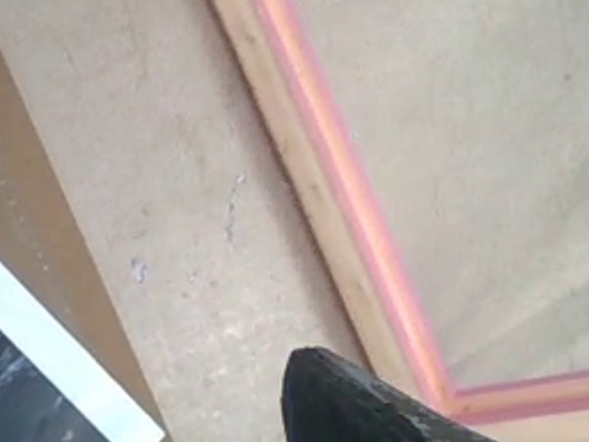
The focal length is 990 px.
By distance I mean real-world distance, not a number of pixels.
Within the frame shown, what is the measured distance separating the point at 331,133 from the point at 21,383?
0.16 metres

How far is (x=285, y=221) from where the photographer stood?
40.5 centimetres

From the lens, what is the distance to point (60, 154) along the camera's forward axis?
0.35m

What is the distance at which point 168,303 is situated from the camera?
0.38 m

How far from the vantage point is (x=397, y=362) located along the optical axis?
41.7 cm

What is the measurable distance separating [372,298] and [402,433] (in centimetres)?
31.1

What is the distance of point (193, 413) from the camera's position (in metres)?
0.38

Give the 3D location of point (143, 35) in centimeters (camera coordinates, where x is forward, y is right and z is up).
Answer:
(36.9, -5.7, 7.0)

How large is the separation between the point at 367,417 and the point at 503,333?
1.168 feet

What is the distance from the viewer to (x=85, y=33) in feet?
1.17

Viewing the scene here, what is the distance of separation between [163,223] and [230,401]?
7.6 cm

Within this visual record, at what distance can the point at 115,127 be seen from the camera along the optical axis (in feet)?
1.19

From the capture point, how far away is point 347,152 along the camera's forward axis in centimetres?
41.9

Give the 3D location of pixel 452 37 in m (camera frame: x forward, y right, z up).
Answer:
(0.448, 0.064, 0.078)

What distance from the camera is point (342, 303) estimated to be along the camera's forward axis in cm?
42.1

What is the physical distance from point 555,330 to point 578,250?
0.125 ft

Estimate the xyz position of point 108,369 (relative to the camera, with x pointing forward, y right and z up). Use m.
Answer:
(0.361, -0.068, -0.055)
